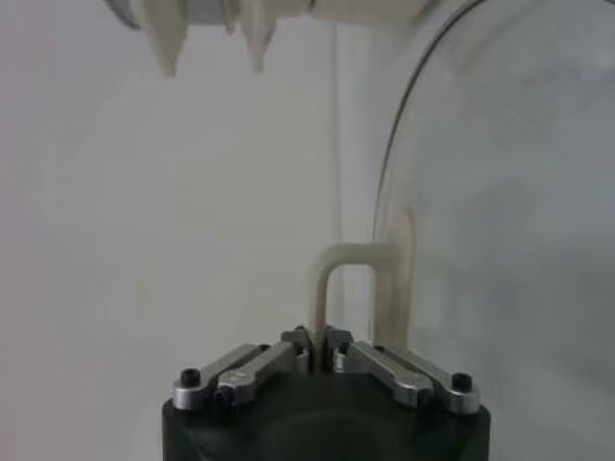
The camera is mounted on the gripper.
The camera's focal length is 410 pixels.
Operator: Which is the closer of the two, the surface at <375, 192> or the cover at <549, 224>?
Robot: The cover at <549, 224>.
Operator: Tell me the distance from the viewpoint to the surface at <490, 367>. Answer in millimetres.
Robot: 255 mm.
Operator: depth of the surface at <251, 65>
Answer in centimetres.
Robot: 57.9 cm.
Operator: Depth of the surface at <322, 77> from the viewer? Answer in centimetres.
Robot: 59.1 cm.
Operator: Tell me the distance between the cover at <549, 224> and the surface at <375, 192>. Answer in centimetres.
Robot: 25.4 cm.
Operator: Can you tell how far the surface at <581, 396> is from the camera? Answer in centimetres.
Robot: 19.0 cm.
